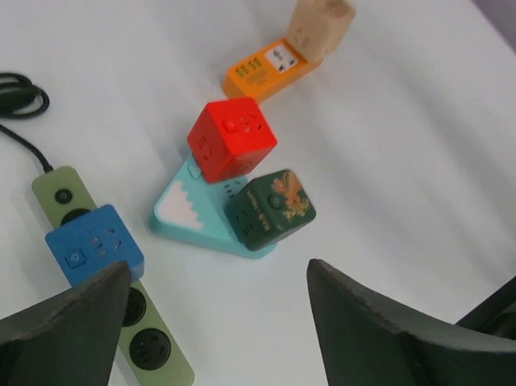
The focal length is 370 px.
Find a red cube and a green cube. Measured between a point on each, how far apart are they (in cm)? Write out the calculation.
Red cube: at (231, 137), depth ≈ 33.9 cm
Green cube: at (272, 206), depth ≈ 32.5 cm
Offset in the image plane ≈ 7.5 cm
Depth offset = 33.9 - 32.5 = 1.4 cm
Straight-line distance = √(offset in the image plane² + depth offset²) = √(7.5² + 1.4²) = 7.6 cm
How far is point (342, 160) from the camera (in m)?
0.472
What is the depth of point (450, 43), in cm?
58.6
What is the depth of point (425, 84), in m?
0.546
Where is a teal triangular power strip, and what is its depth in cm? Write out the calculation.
Pixel: (187, 214)
Edges: (206, 247), (235, 177)
Span in the image = √((235 - 206)² + (247 - 177)²) = 76 px
Physical span ≈ 8.1 cm
Distance = focal length · physical span / span in the image = 370 · 8.1 / 76 = 39.4 cm
